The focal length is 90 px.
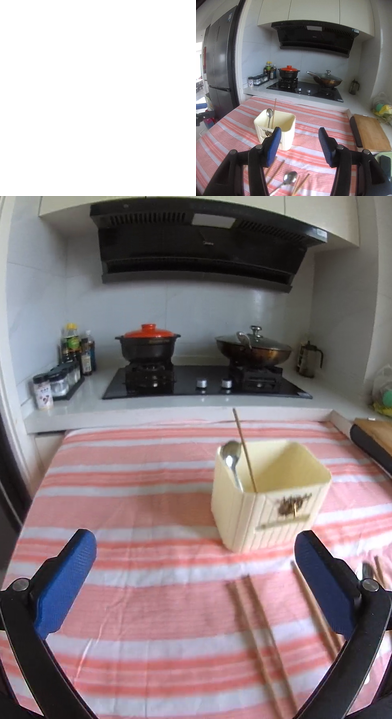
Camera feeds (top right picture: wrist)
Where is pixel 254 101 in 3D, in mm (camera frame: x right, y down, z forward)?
(-354, 22, 772)

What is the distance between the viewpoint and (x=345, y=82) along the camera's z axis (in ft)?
3.633

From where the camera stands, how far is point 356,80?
101.5 cm

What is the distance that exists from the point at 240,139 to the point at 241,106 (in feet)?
1.176

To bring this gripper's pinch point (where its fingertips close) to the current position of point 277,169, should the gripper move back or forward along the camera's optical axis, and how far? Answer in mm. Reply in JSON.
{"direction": "forward", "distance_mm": 153}

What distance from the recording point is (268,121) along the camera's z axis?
0.431 meters

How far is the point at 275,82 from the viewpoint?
3.710 feet

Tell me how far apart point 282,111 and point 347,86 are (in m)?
0.964

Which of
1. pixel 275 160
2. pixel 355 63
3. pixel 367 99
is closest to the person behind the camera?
pixel 275 160

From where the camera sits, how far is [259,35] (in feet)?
2.896

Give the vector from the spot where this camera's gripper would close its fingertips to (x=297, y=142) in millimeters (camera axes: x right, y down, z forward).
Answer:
(8, 172, 288)

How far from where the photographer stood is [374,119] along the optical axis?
1.584ft

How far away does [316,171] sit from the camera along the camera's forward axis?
0.274 metres

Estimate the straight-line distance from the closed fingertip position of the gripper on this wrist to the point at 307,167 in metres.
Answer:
0.289

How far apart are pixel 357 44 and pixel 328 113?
3.409ft

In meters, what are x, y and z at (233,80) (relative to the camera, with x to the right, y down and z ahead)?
(-0.634, -0.195, 0.802)

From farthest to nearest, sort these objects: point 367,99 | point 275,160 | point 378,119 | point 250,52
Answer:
1. point 250,52
2. point 367,99
3. point 378,119
4. point 275,160

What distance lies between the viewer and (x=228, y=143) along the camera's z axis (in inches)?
13.54

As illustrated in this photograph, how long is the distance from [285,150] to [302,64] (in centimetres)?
109.5

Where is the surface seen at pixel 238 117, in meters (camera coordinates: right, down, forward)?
(-0.383, 0.124, 0.549)

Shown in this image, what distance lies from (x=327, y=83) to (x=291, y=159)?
712 mm

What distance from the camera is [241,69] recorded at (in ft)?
2.662

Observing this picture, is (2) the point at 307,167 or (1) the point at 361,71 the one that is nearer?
(2) the point at 307,167

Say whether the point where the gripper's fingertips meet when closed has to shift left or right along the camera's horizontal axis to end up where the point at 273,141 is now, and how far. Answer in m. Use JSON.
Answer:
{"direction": "left", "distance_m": 0.030}

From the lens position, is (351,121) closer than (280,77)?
Yes

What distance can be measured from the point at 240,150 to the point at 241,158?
383 mm

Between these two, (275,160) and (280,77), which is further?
(280,77)
